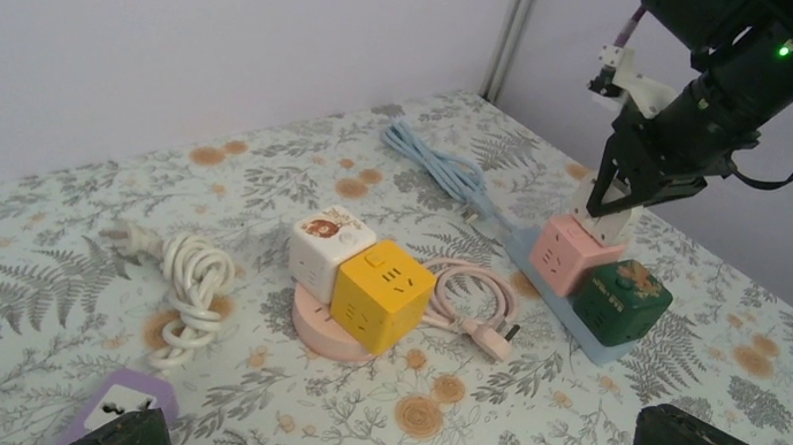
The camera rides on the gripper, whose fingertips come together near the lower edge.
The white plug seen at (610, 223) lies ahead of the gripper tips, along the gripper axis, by 36.4 cm.
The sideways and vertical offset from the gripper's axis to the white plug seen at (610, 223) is 20.0 cm right and 9.8 cm down.
